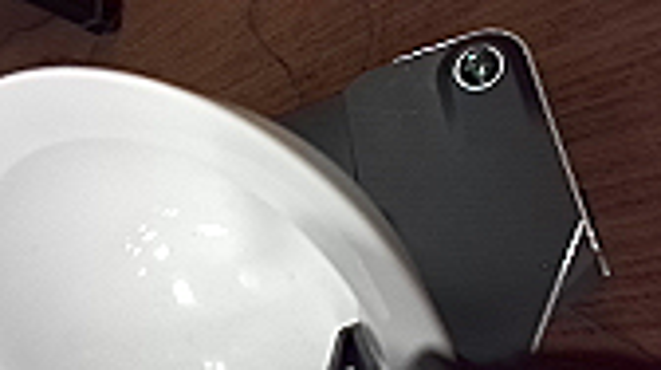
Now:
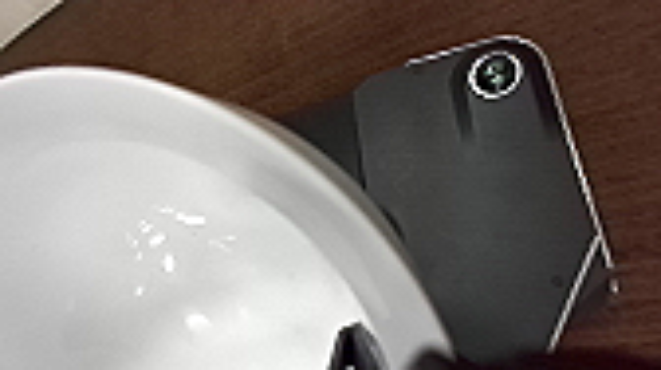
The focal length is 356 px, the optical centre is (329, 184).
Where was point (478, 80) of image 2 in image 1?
[461, 73]
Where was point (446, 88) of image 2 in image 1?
[432, 83]
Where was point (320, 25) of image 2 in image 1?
[311, 26]
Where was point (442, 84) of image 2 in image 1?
[428, 79]
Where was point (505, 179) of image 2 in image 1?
[492, 169]
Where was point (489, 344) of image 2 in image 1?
[482, 330]
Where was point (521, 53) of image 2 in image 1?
[502, 45]
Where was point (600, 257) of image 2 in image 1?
[584, 241]
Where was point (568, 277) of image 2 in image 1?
[555, 262]
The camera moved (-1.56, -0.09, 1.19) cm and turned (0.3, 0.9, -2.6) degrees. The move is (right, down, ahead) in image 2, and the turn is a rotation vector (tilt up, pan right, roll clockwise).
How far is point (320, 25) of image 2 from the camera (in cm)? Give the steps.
Same point in image 1: (311, 26)
Lens distortion: small
Corrected for the turn = (311, 26) rotated by (-0.3, -0.9, 2.6) degrees = (313, 27)
Disparity in x = 313 - 320 = -7 px, too small to triangulate
Estimated depth ~ 71.3 cm
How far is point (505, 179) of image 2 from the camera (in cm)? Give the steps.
Same point in image 1: (492, 169)
Lens distortion: small
Corrected for the turn = (492, 169) rotated by (-0.3, -0.9, 2.6) degrees = (486, 178)
Disparity in x = 486 - 505 = -19 px
Pixels from centre = 486 - 329 = 157 px
Depth = (focal length * move right - pixels from centre * move ahead) / disparity = (356 * (-1.56) - 157 * 1.19) / (-19) = (-555.36 - 186.83) / (-19) = -742.19 / (-19) = 39.1 cm
